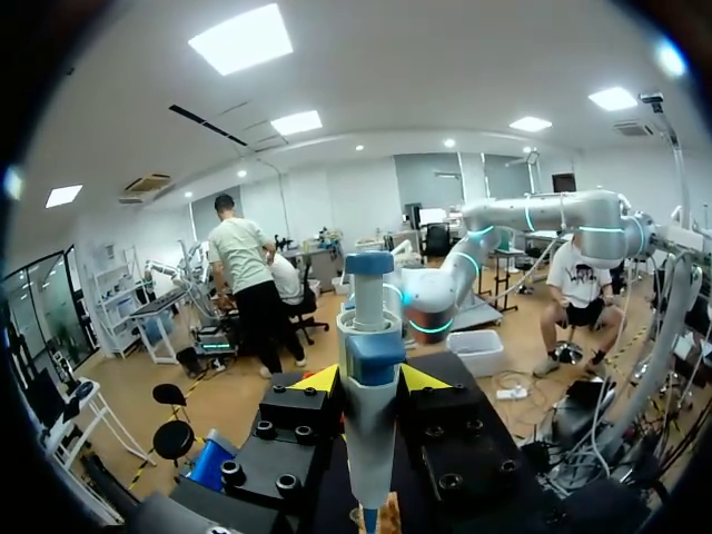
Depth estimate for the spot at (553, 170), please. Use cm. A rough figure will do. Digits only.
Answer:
454
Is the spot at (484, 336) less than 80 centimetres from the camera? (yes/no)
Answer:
no
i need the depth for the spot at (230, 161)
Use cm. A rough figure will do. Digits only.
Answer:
311
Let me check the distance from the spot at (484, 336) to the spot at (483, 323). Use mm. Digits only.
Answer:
693
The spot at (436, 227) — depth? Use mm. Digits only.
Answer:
4074
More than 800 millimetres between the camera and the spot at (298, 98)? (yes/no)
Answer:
yes
